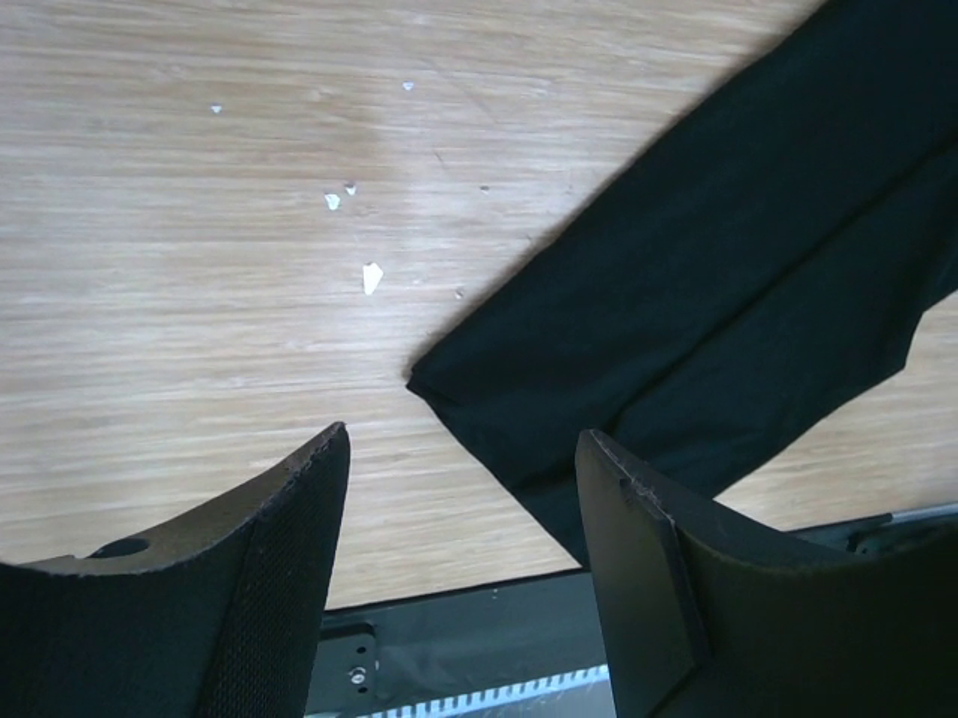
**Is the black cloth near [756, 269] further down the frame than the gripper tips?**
No.

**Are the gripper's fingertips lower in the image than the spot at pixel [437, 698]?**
No.

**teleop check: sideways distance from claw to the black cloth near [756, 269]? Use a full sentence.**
The off-center distance of the black cloth near [756, 269] from the gripper centerline is 171 mm right.

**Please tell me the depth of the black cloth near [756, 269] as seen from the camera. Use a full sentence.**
By my estimate, the black cloth near [756, 269] is 353 mm from the camera.

